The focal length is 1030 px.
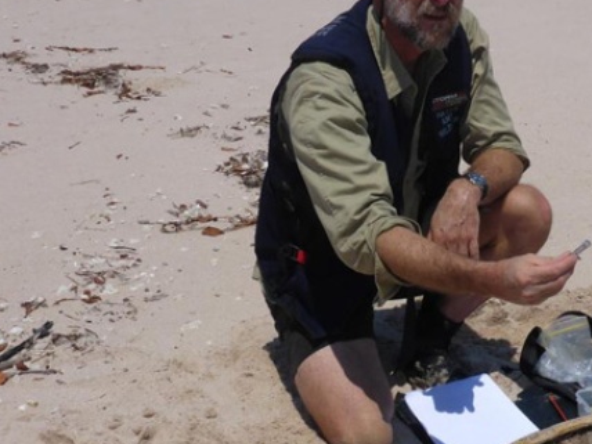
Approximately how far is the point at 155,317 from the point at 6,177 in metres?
1.55

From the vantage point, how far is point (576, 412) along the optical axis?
342 cm

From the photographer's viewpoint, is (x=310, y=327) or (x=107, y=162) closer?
(x=310, y=327)

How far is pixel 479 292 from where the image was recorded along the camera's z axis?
2.77 metres

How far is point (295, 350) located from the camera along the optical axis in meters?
3.45

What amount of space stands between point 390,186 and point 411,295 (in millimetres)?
542

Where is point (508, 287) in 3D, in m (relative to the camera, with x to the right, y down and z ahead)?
(0.56, 0.17, 2.66)

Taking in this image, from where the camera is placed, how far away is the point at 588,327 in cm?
362

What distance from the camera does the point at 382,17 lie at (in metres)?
3.23

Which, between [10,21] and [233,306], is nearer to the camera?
[233,306]

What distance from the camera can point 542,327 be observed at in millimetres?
3921

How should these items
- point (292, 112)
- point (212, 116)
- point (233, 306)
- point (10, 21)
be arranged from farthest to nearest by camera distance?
point (10, 21)
point (212, 116)
point (233, 306)
point (292, 112)

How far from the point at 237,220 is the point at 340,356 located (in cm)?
155

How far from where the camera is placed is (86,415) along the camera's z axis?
135 inches

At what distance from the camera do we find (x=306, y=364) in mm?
3367

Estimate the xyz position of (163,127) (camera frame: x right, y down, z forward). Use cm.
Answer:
(-72, -52, 578)

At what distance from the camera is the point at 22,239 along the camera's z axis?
459cm

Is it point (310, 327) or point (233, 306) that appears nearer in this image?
point (310, 327)

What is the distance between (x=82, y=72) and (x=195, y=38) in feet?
3.28

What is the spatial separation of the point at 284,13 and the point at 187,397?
4.82m

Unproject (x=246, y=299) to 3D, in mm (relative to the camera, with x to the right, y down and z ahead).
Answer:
(-193, 309, 4165)

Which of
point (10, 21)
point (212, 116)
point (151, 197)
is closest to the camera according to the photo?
point (151, 197)

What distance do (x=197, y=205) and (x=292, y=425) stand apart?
68.5 inches
